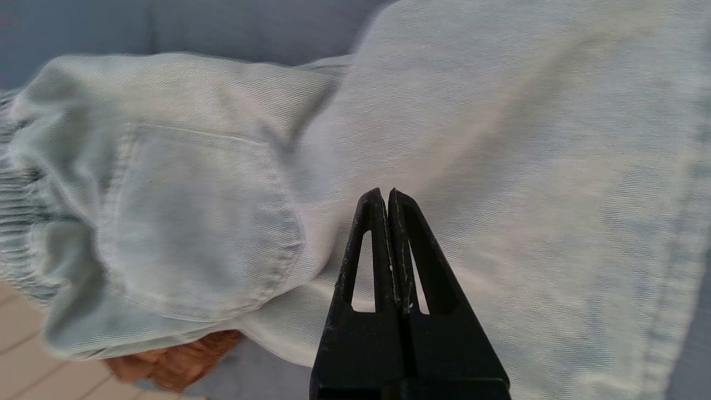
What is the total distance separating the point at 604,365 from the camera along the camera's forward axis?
0.693ft

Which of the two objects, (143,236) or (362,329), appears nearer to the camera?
(362,329)

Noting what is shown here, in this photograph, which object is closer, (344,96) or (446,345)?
(446,345)

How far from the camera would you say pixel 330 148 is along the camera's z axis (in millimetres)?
206

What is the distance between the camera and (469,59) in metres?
0.170

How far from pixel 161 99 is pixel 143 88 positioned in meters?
0.014

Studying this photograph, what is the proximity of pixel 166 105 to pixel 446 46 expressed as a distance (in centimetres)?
17.8

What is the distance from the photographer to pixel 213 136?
0.761 ft

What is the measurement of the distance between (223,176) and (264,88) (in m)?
0.064

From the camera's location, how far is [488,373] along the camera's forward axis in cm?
6.8

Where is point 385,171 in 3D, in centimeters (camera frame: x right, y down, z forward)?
(1.6, -1.6, 19.7)

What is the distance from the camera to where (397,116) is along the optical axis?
189 millimetres

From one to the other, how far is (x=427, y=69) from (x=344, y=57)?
5.9cm

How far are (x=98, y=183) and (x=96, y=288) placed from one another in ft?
0.261

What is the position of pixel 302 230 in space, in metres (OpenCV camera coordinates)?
(-0.033, 0.017, 0.220)

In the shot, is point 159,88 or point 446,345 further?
point 159,88

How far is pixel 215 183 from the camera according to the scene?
0.773ft

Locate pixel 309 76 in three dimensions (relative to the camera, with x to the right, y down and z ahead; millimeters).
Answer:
(-28, -74, 211)

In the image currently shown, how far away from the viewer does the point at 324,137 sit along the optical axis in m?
0.207

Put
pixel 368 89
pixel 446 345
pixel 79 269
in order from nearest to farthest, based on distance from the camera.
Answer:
pixel 446 345
pixel 368 89
pixel 79 269

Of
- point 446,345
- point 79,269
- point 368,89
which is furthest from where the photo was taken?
point 79,269

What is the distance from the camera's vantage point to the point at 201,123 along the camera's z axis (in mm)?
231

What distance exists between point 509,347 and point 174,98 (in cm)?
26.6
